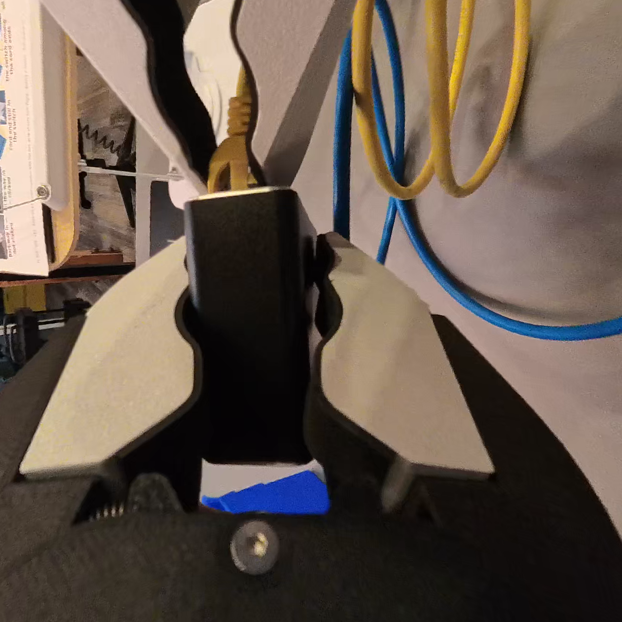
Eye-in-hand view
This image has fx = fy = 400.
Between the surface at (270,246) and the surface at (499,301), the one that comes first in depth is the surface at (270,246).
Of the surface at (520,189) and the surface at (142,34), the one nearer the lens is the surface at (142,34).
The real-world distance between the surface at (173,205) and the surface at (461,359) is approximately 50.0 cm.
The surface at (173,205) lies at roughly 50.9 cm from the camera.
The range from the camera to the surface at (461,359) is 8.6 cm.
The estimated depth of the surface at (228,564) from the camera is 5.0 cm.
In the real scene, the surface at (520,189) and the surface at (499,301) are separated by 6.0 cm, point to point.
